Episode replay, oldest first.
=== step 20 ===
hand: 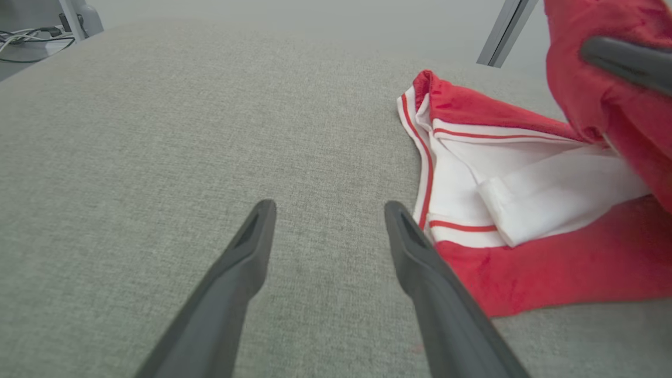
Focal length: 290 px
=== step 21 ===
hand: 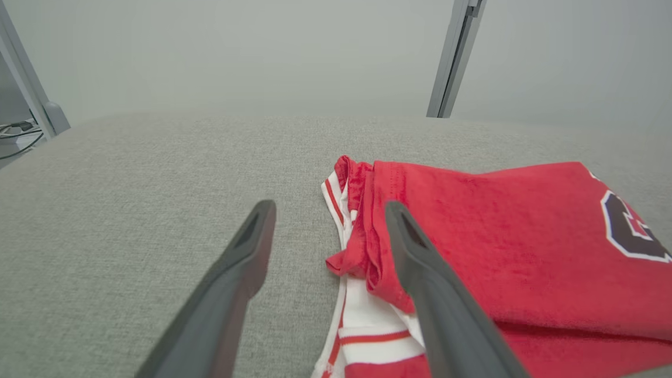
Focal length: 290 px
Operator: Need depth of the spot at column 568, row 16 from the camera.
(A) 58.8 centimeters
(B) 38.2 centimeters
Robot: (A) 58.8 centimeters
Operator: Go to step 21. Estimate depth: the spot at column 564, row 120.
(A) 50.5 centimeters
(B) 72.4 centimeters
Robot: (B) 72.4 centimeters
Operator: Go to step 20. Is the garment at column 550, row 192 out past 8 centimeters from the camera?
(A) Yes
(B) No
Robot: (A) Yes
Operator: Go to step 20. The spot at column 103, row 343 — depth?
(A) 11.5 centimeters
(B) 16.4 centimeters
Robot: (A) 11.5 centimeters
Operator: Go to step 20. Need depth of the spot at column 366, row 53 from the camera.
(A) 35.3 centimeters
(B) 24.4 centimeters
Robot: (A) 35.3 centimeters
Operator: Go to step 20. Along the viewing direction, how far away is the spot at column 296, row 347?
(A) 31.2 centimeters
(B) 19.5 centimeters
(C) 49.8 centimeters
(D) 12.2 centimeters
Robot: (D) 12.2 centimeters
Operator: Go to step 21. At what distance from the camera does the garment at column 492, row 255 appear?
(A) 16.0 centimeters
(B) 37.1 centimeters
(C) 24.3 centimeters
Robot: (A) 16.0 centimeters
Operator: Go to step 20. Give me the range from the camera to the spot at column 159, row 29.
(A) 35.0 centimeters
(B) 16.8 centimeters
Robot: (A) 35.0 centimeters
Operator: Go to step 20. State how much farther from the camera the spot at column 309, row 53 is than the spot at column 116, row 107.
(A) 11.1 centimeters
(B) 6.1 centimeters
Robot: (A) 11.1 centimeters
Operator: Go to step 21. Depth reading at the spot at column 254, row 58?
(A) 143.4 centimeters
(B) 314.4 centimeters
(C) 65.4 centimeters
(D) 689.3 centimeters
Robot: (C) 65.4 centimeters
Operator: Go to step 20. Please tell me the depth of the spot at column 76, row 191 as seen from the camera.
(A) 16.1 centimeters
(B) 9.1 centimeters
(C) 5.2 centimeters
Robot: (A) 16.1 centimeters
